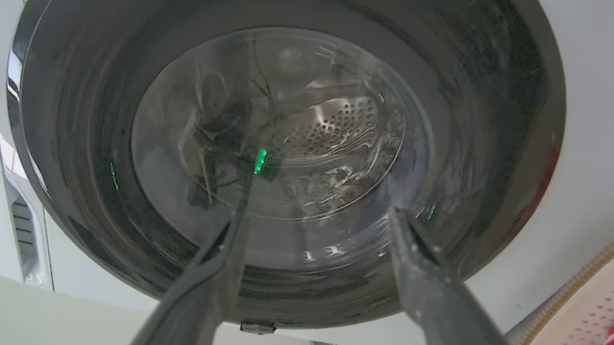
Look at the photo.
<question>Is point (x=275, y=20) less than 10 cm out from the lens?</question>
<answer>no</answer>
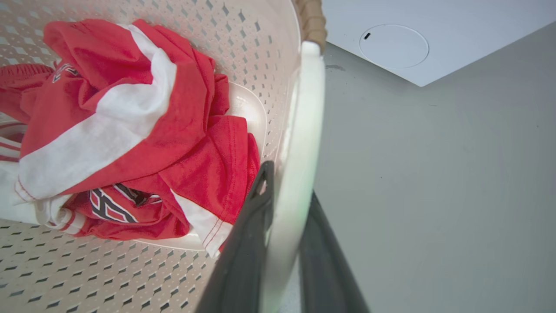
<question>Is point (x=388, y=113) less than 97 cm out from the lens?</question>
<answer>yes</answer>
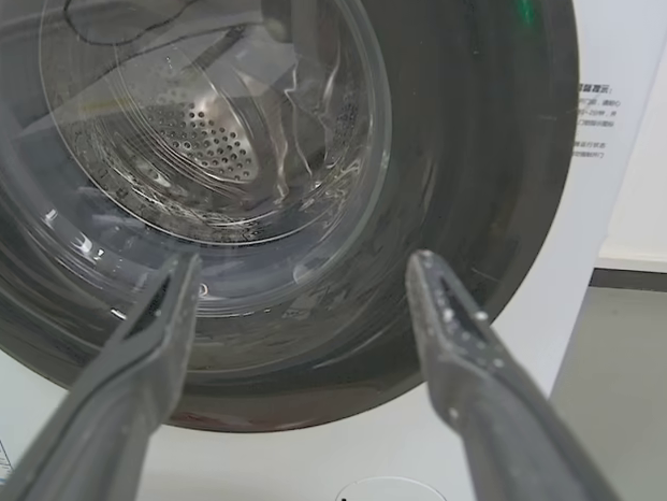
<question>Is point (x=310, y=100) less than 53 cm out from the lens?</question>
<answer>yes</answer>
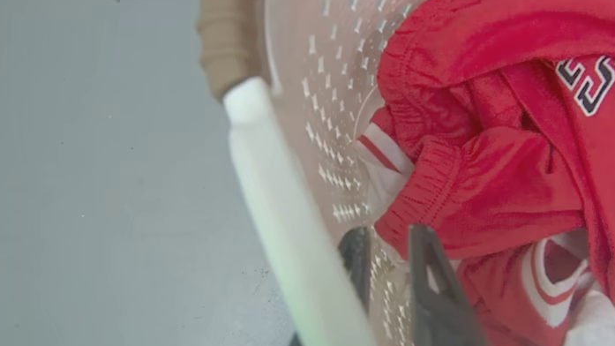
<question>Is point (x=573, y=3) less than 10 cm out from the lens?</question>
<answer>no</answer>
